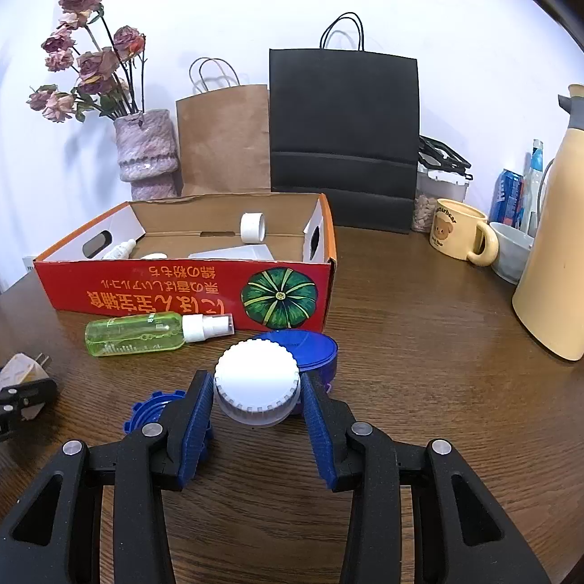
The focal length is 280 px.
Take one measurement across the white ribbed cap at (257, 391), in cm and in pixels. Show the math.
Actual span ≈ 4.0 cm
Edges: (257, 338), (257, 426)
Span in the image = 426 - 338 = 88 px
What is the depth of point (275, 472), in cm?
13.8
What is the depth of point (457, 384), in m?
0.17
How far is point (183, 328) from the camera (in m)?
0.21
